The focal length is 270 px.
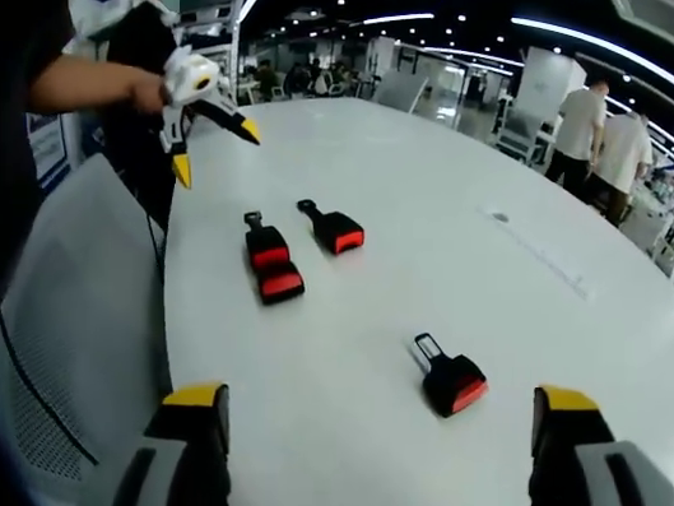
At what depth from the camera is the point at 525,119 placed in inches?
85.06

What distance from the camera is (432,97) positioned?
4901mm

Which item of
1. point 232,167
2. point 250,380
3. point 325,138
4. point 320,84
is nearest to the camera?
point 250,380

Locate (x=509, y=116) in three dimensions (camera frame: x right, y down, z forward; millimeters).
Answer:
(1891, -1616, 2325)

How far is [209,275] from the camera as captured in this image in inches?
12.95

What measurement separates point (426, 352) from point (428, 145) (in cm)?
80.5

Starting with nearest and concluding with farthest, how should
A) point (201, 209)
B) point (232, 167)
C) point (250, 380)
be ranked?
point (250, 380) → point (201, 209) → point (232, 167)

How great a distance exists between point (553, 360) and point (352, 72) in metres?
6.342

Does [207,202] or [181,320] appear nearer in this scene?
[181,320]

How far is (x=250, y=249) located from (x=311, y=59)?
19.865 feet

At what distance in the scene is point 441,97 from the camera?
16.044ft

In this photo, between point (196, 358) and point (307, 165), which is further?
point (307, 165)

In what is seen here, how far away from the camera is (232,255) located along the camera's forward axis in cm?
36.2

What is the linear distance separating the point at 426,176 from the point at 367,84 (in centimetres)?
566.8

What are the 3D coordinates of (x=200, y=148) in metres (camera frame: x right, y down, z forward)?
(-0.470, -0.357, 0.785)

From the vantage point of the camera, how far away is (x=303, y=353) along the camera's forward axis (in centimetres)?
25.0

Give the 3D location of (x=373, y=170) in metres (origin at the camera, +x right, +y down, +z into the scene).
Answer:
(0.085, -0.200, 0.622)

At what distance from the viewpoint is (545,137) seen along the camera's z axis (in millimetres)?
2180

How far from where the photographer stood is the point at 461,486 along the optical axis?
0.141 metres

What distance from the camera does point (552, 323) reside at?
273mm

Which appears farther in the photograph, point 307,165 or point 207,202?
point 307,165

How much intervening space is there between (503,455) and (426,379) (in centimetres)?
11.3

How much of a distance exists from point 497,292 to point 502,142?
3.017 metres
